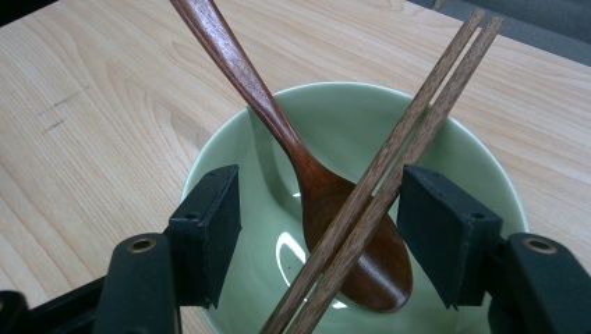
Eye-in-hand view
Q1. The wooden spoon seen at column 279, row 131 and the spot at pixel column 464, row 263: which one is nearer to the camera?
A1. The spot at pixel column 464, row 263.

Q2. What's the range from the camera to the spot at pixel column 329, row 73? A rough figure will do.
A2. Approximately 10 in.

Q3. Does the spot at pixel column 488, row 84 fall at a range of less than 20 in from the camera? Reply YES or NO.
A3. YES.

